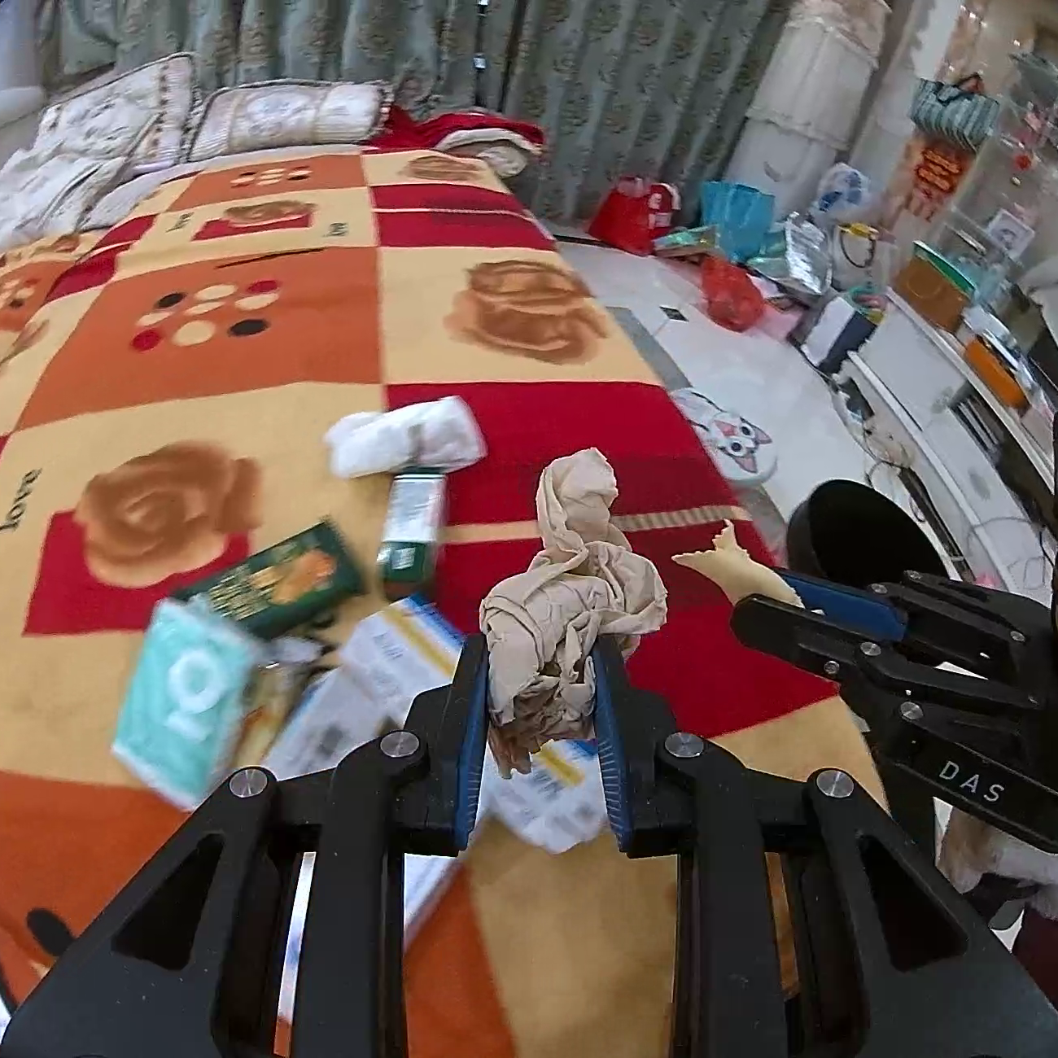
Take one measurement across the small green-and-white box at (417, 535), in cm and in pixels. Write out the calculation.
Real size ≈ 2.8 cm
Opposite edges: (383, 529), (439, 540)
Size in pixels = √((439 - 383)² + (540 - 529)²) = 57 px
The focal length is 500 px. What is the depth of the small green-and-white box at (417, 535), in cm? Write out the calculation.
Depth = focal length × real size / size in pixels = 500 × 2.8 / 57 = 24.6 cm
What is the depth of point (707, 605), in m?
0.276
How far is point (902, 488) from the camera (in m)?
1.332
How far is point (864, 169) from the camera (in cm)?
145.6
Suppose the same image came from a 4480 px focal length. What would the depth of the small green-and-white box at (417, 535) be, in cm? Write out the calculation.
Depth = focal length × real size / size in pixels = 4480 × 2.8 / 57 = 220.1 cm
